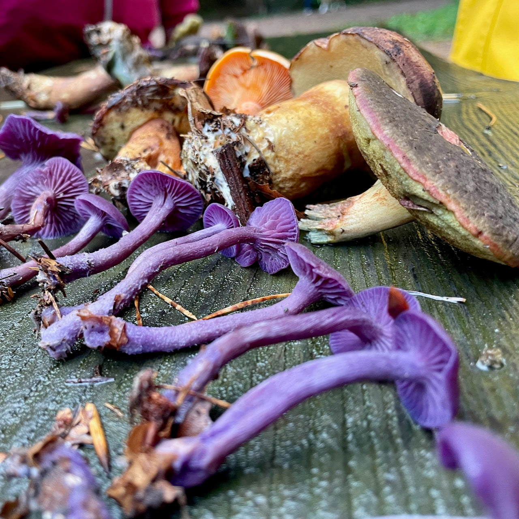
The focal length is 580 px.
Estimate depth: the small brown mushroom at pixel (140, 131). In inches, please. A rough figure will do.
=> 10 inches
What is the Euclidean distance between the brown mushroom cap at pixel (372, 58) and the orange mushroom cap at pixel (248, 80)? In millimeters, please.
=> 72 millimeters
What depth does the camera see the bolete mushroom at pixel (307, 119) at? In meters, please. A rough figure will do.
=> 0.22 meters
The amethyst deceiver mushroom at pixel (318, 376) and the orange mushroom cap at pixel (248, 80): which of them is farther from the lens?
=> The orange mushroom cap
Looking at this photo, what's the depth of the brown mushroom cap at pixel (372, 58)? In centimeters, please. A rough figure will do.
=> 22 centimeters
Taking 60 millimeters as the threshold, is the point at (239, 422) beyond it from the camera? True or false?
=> True
